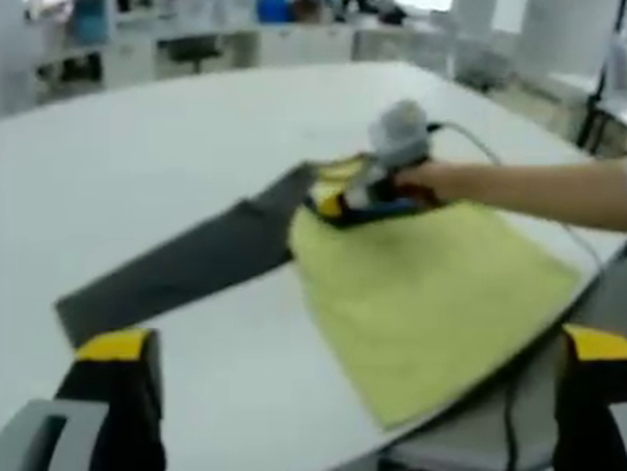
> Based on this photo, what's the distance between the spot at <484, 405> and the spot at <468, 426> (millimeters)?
It comes to 34 millimeters.
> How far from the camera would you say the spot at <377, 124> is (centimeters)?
39.7 centimeters or so.
